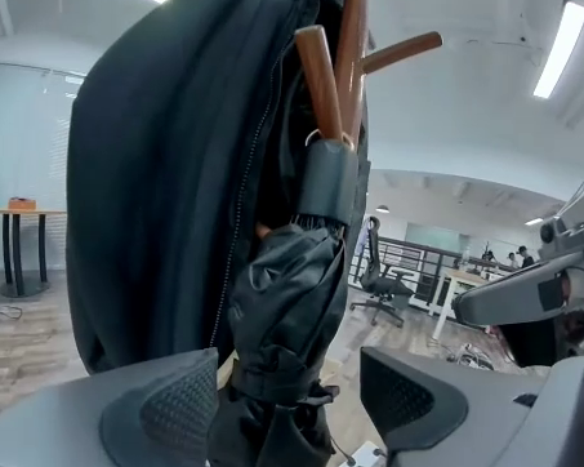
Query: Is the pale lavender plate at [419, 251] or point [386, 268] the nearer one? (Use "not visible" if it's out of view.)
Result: not visible
Query: Find the depth of point [188, 120]. (Unit: mm) Digits only.
Result: 128
Query: At which pixel can you see the umbrella, and how far away, in mm? (Use "not visible" if it's out of view.)
Result: [280, 346], 106 millimeters
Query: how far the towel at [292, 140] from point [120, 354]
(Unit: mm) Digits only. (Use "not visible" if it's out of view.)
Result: not visible
Query: Point [334, 296] or point [417, 147], farther from camera?
Result: point [417, 147]
